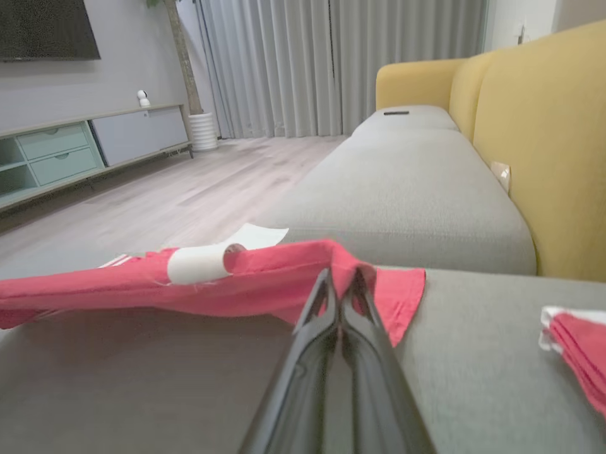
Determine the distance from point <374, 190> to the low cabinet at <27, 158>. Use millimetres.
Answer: About 2102 millimetres
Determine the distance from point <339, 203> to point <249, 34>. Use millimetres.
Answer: About 3726 millimetres
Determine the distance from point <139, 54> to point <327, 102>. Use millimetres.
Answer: About 1883 millimetres
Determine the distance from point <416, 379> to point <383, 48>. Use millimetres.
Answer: About 3744 millimetres
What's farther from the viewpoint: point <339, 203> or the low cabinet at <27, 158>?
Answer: The low cabinet at <27, 158>
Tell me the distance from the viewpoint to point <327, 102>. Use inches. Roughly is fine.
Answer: About 146 inches
